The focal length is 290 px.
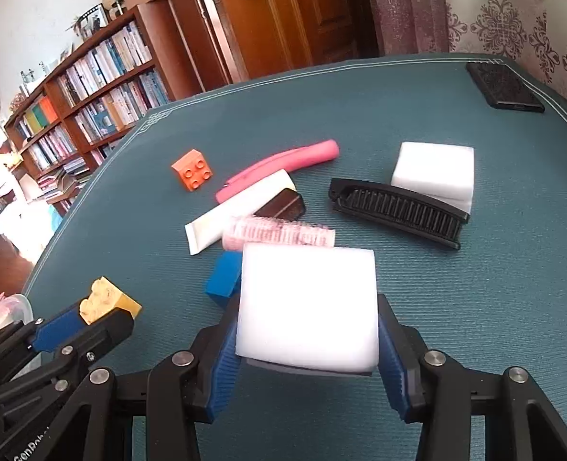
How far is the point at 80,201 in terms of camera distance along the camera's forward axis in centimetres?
41.4

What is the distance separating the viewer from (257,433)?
13.1 cm

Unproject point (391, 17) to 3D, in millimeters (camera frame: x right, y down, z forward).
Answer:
(223, -458, 478)

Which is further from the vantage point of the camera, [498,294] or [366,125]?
[366,125]

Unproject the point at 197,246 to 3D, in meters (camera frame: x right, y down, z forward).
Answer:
(-0.070, 0.013, 0.232)

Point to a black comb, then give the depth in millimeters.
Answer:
(399, 206), 181 millimeters

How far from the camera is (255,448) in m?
0.125

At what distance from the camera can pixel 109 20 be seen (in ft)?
3.092

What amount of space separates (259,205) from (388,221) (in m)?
0.100

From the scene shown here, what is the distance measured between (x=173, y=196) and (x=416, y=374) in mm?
298

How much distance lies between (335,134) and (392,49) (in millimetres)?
427

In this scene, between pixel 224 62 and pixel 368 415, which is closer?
pixel 368 415

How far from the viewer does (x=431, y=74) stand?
0.349m

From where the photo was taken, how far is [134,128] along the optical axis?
560mm

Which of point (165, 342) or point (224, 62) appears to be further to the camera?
point (224, 62)

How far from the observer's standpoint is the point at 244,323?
0.334 ft

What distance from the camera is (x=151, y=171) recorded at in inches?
14.70

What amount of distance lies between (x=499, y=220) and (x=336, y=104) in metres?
0.252

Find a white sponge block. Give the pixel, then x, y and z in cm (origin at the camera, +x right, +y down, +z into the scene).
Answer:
(308, 309), at (0.9, 2.8, 10.1)
